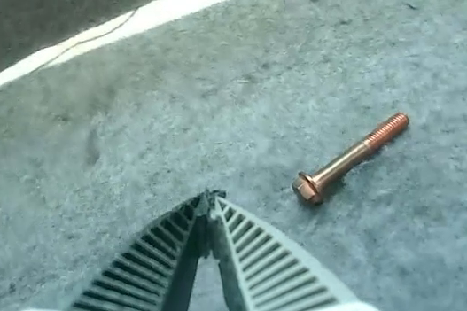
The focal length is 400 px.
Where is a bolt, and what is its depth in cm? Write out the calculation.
Position in the image: (347, 159)
Edge pixels: (300, 195), (397, 112)
Size in pixels = √((397 - 300)² + (195 - 112)²) = 128 px
Actual size ≈ 7.5 cm
Depth = focal length × actual size / size in pixels = 400 × 7.5 / 128 = 23.4 cm
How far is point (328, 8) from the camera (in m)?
0.281
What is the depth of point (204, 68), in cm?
28.7
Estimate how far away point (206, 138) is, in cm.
26.1
